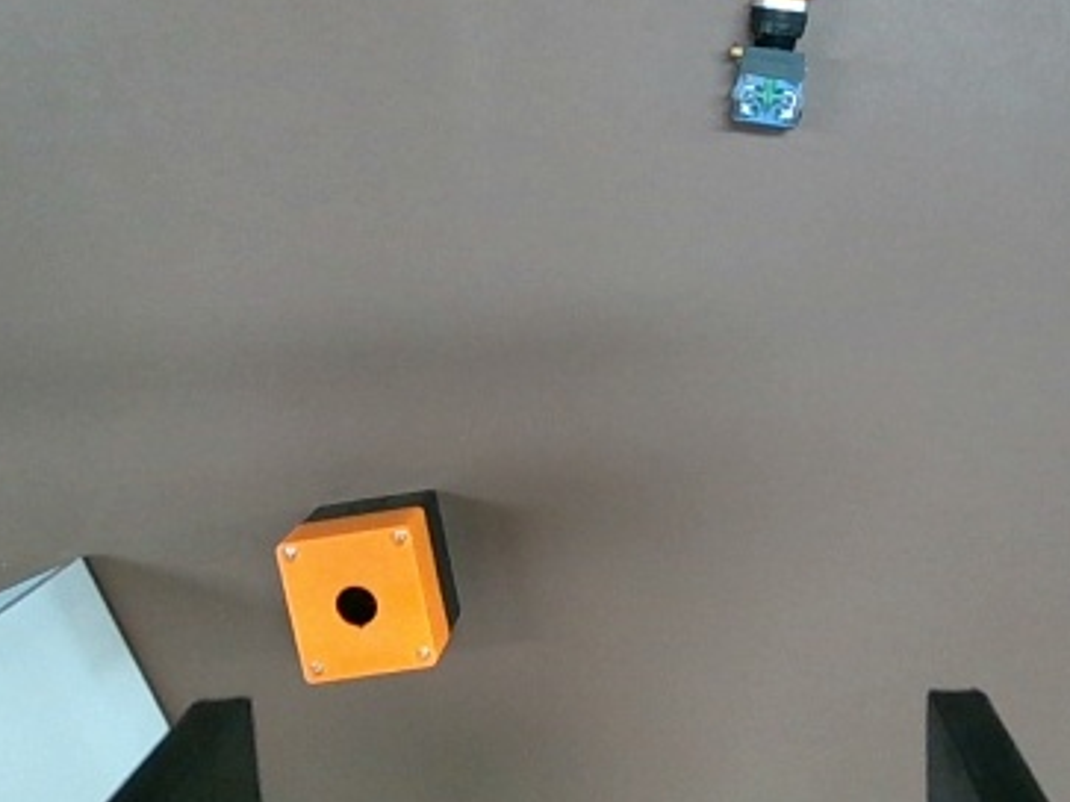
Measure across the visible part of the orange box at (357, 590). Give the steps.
Actual size ≈ 8.4 cm
Endpoints: (286, 604), (448, 573)
Apparent size = √((448 − 286)² + (604 − 573)²) = 165 px
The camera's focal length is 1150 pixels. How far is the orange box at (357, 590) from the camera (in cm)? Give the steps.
Depth = focal length × actual size ÷ apparent size = 1150 × 8.4 ÷ 165 = 58.5 cm
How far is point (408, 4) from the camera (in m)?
0.607
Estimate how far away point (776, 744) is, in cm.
66.1
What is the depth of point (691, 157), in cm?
61.4
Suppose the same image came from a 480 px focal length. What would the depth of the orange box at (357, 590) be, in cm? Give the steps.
Depth = focal length × actual size ÷ apparent size = 480 × 8.4 ÷ 165 = 24.4 cm
